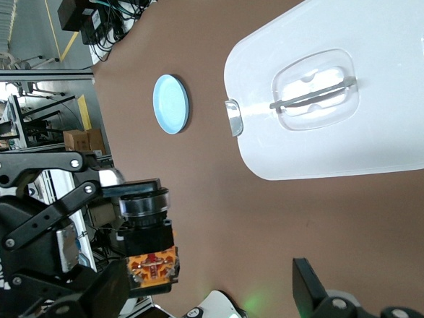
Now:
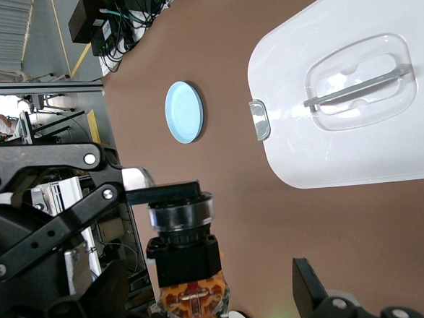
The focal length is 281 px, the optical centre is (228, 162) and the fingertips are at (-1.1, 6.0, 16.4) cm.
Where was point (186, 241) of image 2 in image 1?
[146, 224]
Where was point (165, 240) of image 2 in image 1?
[131, 223]
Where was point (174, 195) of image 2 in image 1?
[138, 190]
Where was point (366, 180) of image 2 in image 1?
[323, 174]
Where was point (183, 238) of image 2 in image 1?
[145, 221]
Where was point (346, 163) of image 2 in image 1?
[305, 159]
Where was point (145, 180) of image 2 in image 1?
[117, 179]
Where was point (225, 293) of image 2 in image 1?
[175, 261]
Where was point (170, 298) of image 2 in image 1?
[135, 264]
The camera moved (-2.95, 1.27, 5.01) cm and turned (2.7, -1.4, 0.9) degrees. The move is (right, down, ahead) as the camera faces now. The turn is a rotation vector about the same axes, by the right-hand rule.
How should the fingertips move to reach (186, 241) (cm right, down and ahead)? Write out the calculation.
Same point in image 1: (146, 224)
Lens distortion: small
Without the rotation = (146, 224) rotated by (-2.7, 1.4, -0.9) degrees = (154, 239)
Shift in x = 154 - 186 = -32 px
Pixels from centre = 154 - 228 = -74 px
Depth = (focal length * move right - pixels from centre * move ahead) / shift = (281 * (-2.95) - (-74) * 5.01) / (-32) = (-828.95 - (-370.74)) / (-32) = -458.21 / (-32) = 14.3 cm
Right of the camera = (x - centre x) * depth / focal length = (186 - 228) * 14.3 / 281 = -2.1 cm
Down from the camera = (y - centre y) * depth / focal length = (241 - 162) * 14.3 / 281 = 4.0 cm
From the fingertips = (right, down, depth) - fingertips = (-2.1, 4.0, 14.3) - (-1.1, 6.0, 16.4) = (-1.0, -2.0, -2.1) cm
Would the fingertips close on that exact spot? no
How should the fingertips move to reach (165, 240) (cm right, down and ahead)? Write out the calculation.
Same point in image 1: (131, 223)
Lens distortion: small
Without the rotation = (131, 223) rotated by (-2.7, 1.4, -0.9) degrees = (139, 238)
Shift in x = 139 - 165 = -26 px
Pixels from centre = 139 - 228 = -89 px
Depth = (focal length * move right - pixels from centre * move ahead) / shift = (281 * (-2.95) - (-89) * 5.01) / (-26) = (-828.95 - (-445.89)) / (-26) = -383.06 / (-26) = 14.7 cm
Right of the camera = (x - centre x) * depth / focal length = (165 - 228) * 14.7 / 281 = -3.3 cm
Down from the camera = (y - centre y) * depth / focal length = (240 - 162) * 14.7 / 281 = 4.1 cm
From the fingertips = (right, down, depth) - fingertips = (-3.3, 4.1, 14.7) - (-1.1, 6.0, 16.4) = (-2.2, -1.9, -1.7) cm
Would the fingertips close on that exact spot? no
